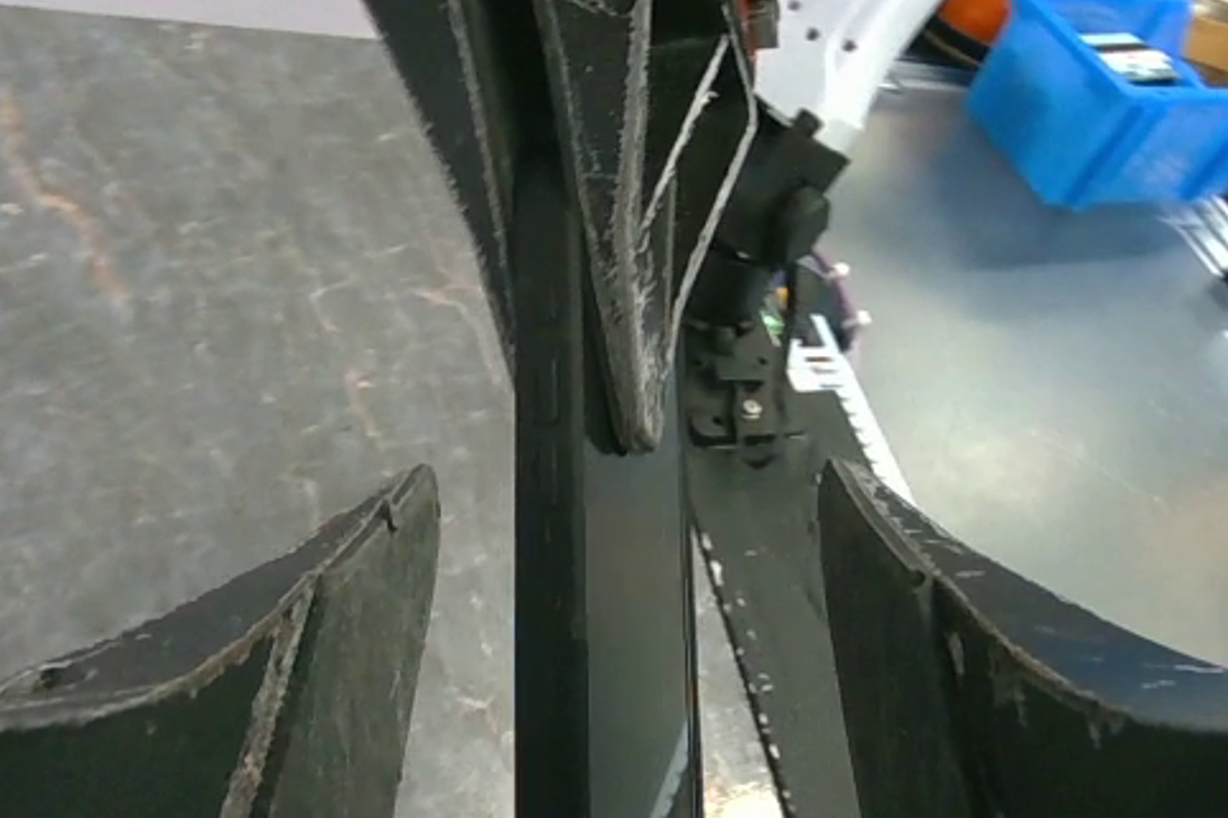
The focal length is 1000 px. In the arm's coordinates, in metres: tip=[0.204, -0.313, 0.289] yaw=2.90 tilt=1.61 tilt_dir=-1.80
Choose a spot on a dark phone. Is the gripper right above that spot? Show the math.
Dark phone: at (610, 768)
Where the gripper would land: (609, 533)
Error right in the image ≈ 0.005 m
Error up in the image ≈ -0.031 m
Image right, in the arm's axes = (cos(yaw), sin(yaw)) = (cos(2.90), sin(2.90)) = (-0.971, 0.239)
Image up, in the arm's axes = (-sin(yaw), cos(yaw)) = (-0.239, -0.971)
Move = error right · image right + error up · image up = 0.005 · (-0.971, 0.239) + (-0.031) · (-0.239, -0.971) = (0.003, 0.031) m
New position = tip + move = (0.204, -0.313) + (0.003, 0.031) = (0.207, -0.282) m
Length of the move = √(0.003² + 0.031²) = 0.031 m
Lined up (within 0.02 m)? 0.031 ≥ 0.02, so no
